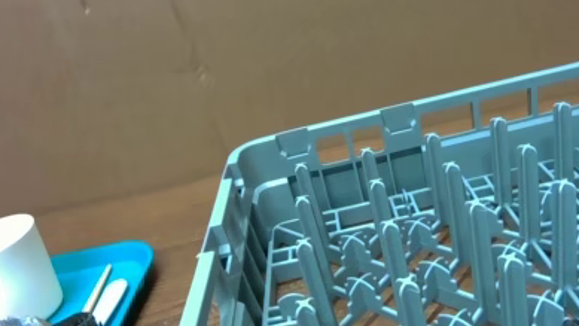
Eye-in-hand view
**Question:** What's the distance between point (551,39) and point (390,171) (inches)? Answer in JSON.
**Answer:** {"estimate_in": 11.8}

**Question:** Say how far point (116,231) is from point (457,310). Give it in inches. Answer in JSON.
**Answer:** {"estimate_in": 16.2}

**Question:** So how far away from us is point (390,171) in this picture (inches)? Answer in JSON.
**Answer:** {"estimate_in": 17.2}

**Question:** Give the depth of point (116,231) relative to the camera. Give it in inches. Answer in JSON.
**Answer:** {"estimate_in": 23.0}

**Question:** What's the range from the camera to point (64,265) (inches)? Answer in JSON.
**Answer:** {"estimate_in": 20.5}

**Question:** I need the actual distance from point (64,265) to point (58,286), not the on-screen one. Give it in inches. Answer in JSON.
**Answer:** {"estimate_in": 2.5}

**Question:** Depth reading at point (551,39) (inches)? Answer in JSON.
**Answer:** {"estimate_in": 22.0}

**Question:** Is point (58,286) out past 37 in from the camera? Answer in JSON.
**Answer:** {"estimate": false}

